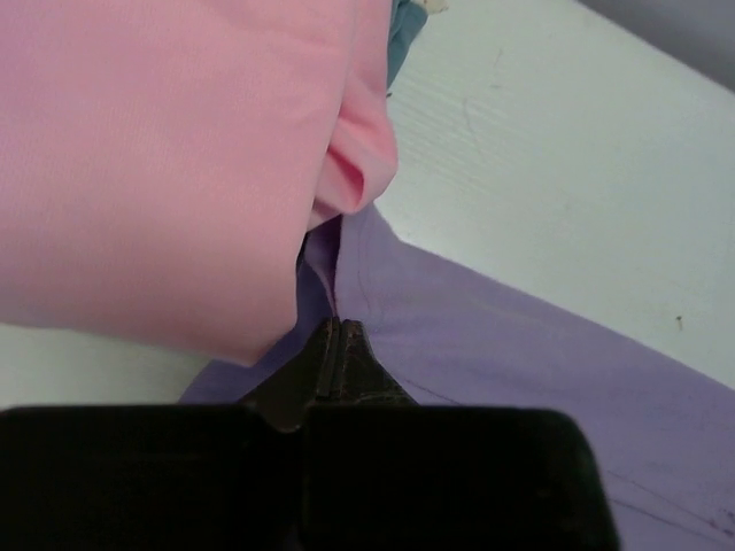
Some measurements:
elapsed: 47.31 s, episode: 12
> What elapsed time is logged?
The logged elapsed time is 47.31 s.
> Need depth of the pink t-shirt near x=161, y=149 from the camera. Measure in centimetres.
12.3
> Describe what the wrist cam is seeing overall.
Pink and purple fabric items are lying on a white surface, with a bit of teal fabric showing near the top. The dark gripper comes in from the bottom edge, with its tip over the purple fabric. The pink fabric fills much of the upper left.
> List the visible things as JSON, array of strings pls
["pink fabric", "purple fabric", "teal fabric", "white surface", "black gripper"]
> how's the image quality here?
Dim, slightly soft and grainy
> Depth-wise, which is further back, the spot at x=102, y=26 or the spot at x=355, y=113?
spot at x=355, y=113
